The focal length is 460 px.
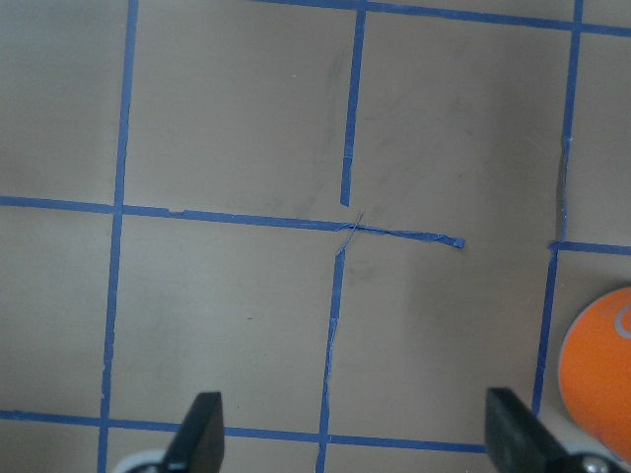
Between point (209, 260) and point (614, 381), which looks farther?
point (209, 260)

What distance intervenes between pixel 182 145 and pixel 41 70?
0.169 m

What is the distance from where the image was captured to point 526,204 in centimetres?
50.4

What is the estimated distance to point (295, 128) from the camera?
494 mm

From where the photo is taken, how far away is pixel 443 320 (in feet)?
1.669

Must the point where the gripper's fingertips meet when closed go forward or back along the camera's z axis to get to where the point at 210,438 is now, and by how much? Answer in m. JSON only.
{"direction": "back", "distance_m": 0.028}

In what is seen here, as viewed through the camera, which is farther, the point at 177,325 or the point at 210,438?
the point at 177,325

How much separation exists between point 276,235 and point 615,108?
1.304ft

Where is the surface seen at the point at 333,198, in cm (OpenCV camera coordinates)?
(1.9, -4.3, 49.9)

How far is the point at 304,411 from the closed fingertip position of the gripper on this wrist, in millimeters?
377

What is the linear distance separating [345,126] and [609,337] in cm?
33.6

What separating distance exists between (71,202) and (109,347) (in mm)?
163

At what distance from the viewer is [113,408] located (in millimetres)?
507

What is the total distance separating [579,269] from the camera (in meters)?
0.509

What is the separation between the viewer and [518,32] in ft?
1.619

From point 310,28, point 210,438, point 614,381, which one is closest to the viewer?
point 210,438

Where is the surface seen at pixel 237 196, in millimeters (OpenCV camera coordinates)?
(-86, -45, 497)

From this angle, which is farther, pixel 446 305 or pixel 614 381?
pixel 446 305

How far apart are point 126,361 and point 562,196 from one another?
51.4 centimetres

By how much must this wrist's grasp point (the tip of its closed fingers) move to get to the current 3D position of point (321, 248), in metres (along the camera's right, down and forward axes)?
(-0.007, -0.046, 0.341)

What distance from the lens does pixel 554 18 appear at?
0.493m

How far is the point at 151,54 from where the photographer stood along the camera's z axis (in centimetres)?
48.7

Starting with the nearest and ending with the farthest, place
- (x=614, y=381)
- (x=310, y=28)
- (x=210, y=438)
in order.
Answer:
(x=210, y=438), (x=614, y=381), (x=310, y=28)

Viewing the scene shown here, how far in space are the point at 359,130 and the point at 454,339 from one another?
25.4cm

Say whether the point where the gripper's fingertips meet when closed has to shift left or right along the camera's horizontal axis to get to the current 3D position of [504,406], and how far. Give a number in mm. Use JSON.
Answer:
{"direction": "right", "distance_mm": 42}

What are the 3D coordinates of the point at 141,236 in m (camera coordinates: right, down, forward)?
(-0.190, -0.001, 0.497)

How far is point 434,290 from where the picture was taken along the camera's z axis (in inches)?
19.95
